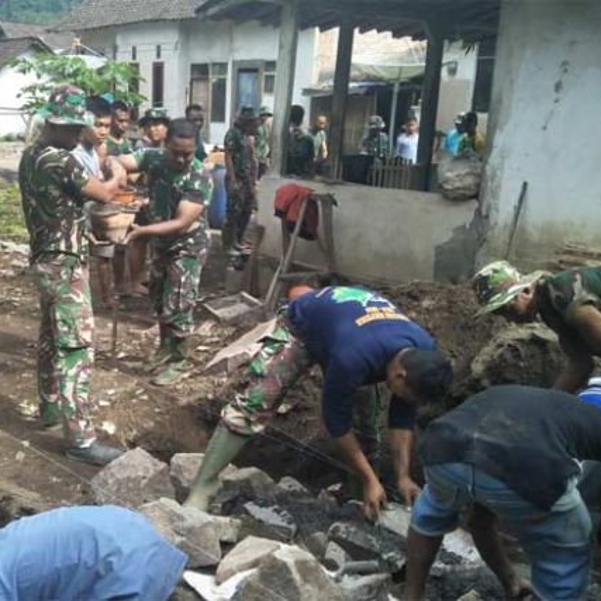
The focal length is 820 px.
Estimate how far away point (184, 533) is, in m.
3.369
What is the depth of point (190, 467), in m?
4.312
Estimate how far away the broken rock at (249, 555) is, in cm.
327.1
